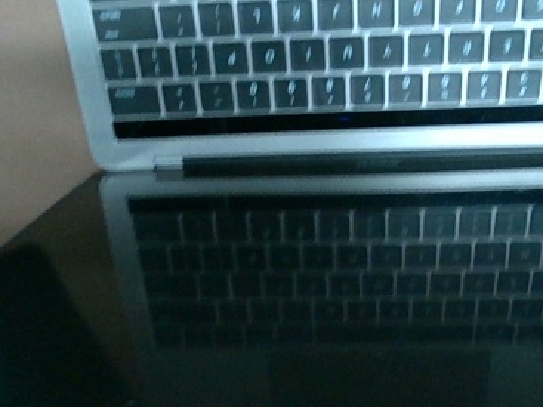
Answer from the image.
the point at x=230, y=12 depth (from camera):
27.5 centimetres
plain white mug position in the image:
no plain white mug visible
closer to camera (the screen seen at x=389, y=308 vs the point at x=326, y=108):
the screen seen at x=389, y=308
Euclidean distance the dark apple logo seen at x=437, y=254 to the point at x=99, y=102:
no dark apple logo visible
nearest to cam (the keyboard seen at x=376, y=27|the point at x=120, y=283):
the point at x=120, y=283
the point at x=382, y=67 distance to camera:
27.7 centimetres
